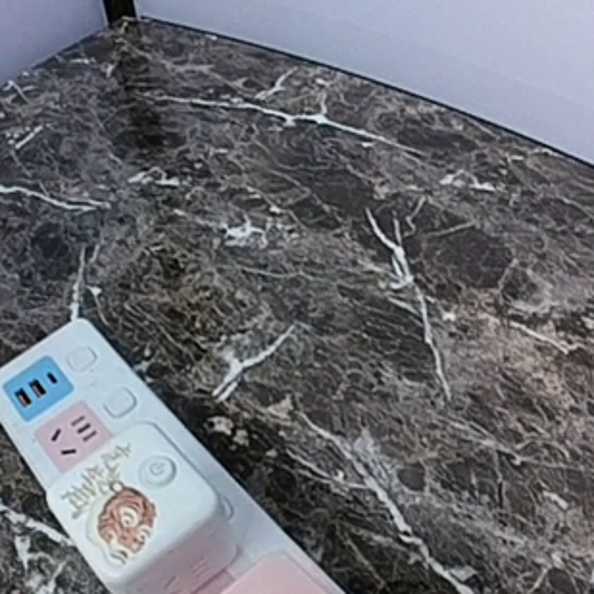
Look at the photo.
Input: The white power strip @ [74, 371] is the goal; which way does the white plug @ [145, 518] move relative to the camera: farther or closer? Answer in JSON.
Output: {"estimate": "farther"}
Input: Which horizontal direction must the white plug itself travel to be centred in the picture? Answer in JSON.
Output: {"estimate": "right"}
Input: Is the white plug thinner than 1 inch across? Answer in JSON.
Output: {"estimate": false}
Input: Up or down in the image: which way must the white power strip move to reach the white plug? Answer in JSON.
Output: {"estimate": "down"}
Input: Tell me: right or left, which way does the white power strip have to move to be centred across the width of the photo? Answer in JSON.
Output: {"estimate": "right"}
